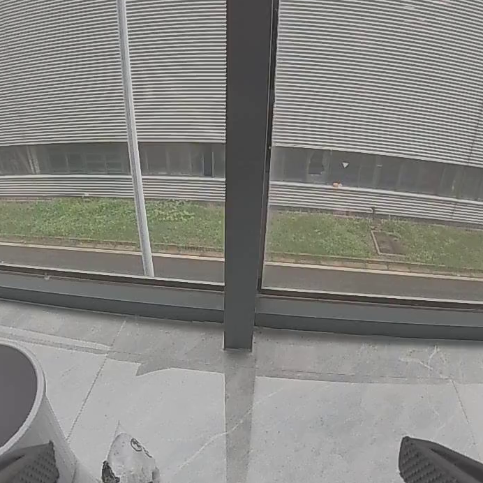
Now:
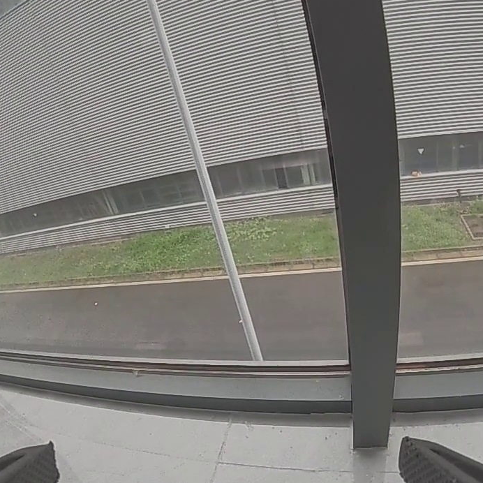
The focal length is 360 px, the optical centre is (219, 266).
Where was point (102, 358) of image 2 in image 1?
[17, 265]
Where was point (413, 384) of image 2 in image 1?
[276, 305]
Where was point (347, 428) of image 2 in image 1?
[220, 333]
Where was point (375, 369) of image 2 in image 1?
[240, 264]
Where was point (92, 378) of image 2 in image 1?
[5, 282]
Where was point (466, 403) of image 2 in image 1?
[320, 325]
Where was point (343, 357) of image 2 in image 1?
[223, 276]
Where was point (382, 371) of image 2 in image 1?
[246, 266]
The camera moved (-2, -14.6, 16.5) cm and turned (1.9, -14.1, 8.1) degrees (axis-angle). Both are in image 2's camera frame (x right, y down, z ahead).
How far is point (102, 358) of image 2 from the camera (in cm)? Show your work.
Same point in image 1: (17, 265)
Lens distortion: too large to triangulate
Depth ~ 92.0 cm
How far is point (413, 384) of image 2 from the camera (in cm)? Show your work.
Same point in image 1: (276, 305)
Lens distortion: too large to triangulate
Depth ~ 64.5 cm
